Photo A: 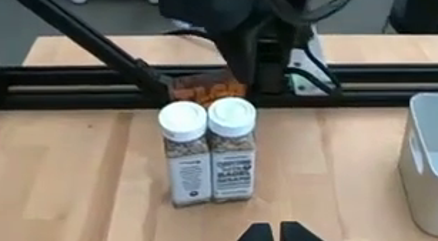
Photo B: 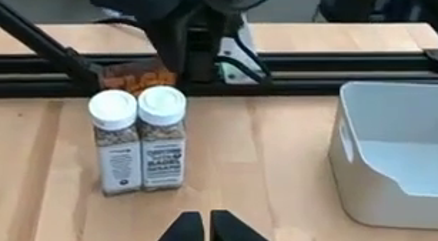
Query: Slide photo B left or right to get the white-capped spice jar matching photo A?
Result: right
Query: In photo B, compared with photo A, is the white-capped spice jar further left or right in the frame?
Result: left
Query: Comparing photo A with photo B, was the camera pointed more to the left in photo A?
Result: yes
